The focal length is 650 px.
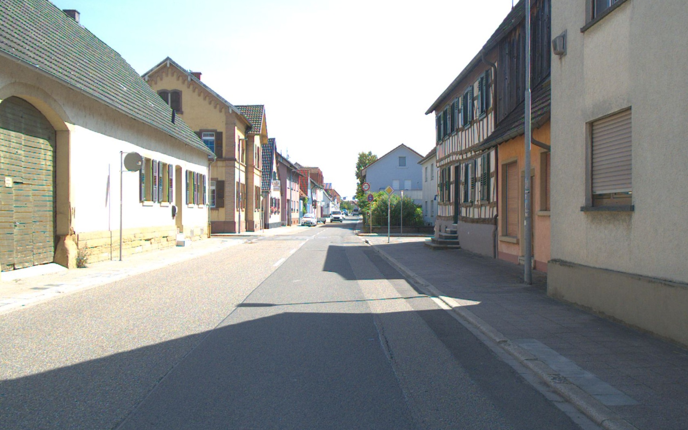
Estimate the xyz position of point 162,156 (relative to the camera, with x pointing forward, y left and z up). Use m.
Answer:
(26.26, 7.27, 2.25)

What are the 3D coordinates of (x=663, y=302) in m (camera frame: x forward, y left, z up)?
(7.65, -3.76, -0.98)

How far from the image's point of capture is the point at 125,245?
2151cm

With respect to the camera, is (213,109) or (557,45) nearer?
(557,45)

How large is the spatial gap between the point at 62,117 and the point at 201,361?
1192cm

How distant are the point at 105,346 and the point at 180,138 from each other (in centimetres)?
2067

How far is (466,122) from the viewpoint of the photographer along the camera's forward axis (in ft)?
82.3

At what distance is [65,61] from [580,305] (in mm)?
14934

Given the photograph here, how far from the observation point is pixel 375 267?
18830mm

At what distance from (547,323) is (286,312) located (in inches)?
148

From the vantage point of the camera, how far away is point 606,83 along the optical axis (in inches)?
368

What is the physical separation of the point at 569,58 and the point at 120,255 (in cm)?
1525

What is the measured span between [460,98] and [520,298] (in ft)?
53.7

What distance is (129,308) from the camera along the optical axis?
10.4 m

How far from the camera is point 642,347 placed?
7.18 meters

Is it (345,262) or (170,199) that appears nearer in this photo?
(345,262)

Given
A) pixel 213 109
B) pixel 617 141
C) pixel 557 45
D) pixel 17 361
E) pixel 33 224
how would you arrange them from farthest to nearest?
pixel 213 109 → pixel 33 224 → pixel 557 45 → pixel 617 141 → pixel 17 361

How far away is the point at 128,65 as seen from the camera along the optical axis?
35985 mm

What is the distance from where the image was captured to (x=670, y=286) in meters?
7.50

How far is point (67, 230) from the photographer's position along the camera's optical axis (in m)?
17.1

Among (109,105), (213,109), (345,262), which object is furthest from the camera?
(213,109)

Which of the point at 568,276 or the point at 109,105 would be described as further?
the point at 109,105

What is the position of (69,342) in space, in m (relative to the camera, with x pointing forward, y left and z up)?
(7.78, 3.24, -1.44)
